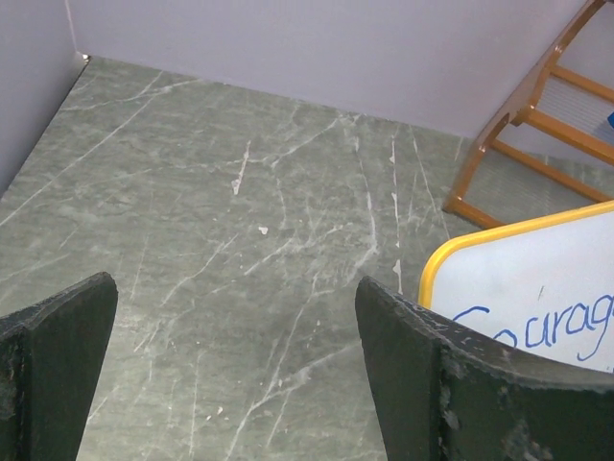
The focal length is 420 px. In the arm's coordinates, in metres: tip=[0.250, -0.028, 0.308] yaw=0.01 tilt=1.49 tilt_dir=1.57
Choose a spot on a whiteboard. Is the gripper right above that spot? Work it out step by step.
Whiteboard: at (545, 280)
Spot straight below the gripper: (197, 427)
Offset right in the image ≈ 0.227 m
Offset up in the image ≈ 0.068 m
Image right, in the arm's axes = (cos(yaw), sin(yaw)) = (cos(0.01), sin(0.01)) = (1.000, 0.010)
Image up, in the arm's axes = (-sin(yaw), cos(yaw)) = (-0.010, 1.000)
Move = offset right × image right + offset up × image up = 0.227 × (1.000, 0.010) + 0.068 × (-0.010, 1.000) = (0.226, 0.070) m
New position = tip + move = (0.250, -0.028) + (0.226, 0.070) = (0.476, 0.042) m
Distance to move = √(0.226² + 0.070²) = 0.237 m
Lined up (within 0.02 m)? 0.237 ≥ 0.02, so no
